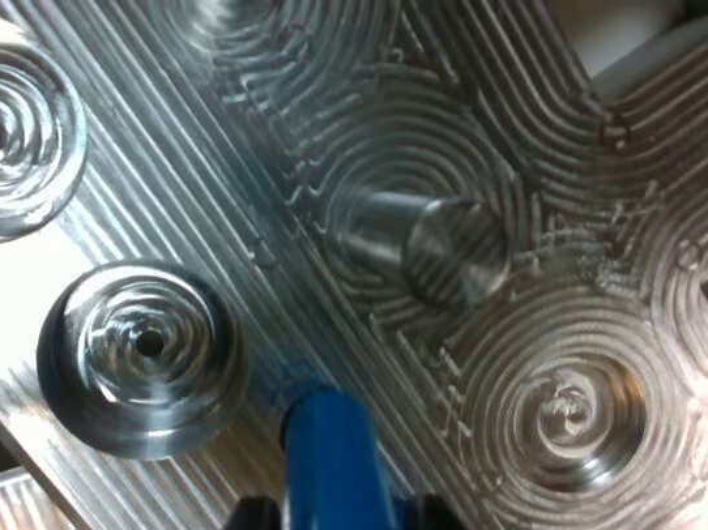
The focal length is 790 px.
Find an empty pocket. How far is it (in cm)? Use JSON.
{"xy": [143, 360], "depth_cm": 16.2}
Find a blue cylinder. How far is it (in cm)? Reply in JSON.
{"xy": [340, 514], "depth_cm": 10.0}
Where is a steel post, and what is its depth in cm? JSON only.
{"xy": [442, 247], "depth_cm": 11.6}
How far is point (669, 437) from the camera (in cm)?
17.7
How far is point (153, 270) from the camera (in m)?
0.154
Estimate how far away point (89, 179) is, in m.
0.149
